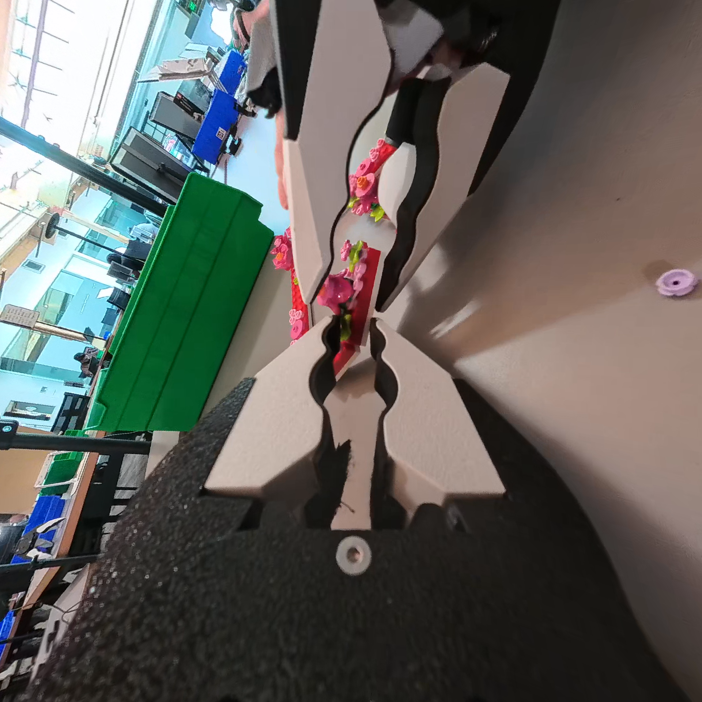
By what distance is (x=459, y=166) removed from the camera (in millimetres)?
118

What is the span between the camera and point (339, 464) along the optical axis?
0.17m

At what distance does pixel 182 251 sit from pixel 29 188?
6.95 metres

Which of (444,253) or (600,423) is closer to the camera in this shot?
(600,423)

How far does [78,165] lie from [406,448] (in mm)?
1520

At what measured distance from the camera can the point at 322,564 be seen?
0.05m

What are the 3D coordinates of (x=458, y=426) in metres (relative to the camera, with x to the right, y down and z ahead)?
(0.029, 0.020, 0.079)

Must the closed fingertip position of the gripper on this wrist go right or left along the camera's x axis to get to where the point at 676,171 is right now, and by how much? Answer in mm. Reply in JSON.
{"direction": "right", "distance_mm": 105}

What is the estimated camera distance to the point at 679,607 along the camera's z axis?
7.0 centimetres

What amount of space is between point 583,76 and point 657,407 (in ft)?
0.47

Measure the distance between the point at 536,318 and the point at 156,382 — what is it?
0.35 meters

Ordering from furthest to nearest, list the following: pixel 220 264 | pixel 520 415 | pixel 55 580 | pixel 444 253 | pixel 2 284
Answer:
pixel 2 284 > pixel 55 580 > pixel 220 264 > pixel 444 253 > pixel 520 415

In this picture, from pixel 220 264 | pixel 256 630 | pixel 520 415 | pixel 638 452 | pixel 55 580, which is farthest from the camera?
pixel 55 580

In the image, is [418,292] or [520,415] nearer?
[520,415]

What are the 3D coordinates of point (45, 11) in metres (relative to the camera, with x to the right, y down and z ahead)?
(-4.092, -4.543, 3.946)

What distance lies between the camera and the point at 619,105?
11.4 centimetres

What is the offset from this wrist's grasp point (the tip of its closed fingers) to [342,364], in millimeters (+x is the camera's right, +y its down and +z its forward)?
(-5, 23, 7)

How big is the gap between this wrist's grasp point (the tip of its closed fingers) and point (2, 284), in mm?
7121

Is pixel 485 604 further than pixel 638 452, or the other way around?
pixel 638 452

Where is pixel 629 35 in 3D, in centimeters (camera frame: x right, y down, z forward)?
(11.3, -12.9, 12.0)

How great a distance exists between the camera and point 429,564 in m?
0.05

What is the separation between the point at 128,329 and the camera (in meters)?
0.29

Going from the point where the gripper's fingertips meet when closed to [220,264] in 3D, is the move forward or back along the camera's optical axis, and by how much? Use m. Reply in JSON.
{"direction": "forward", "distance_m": 0.176}

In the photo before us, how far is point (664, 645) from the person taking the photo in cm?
7.0

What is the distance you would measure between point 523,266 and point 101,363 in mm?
6092

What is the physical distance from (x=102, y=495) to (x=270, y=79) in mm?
1753

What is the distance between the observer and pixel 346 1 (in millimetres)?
83
